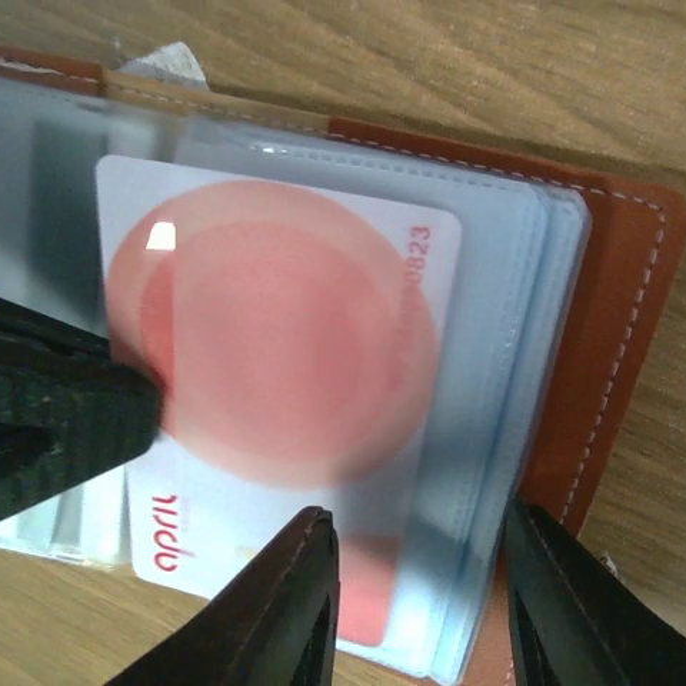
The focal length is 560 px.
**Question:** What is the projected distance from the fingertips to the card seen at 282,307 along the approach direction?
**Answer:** Around 0.9 cm

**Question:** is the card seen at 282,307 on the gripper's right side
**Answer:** No

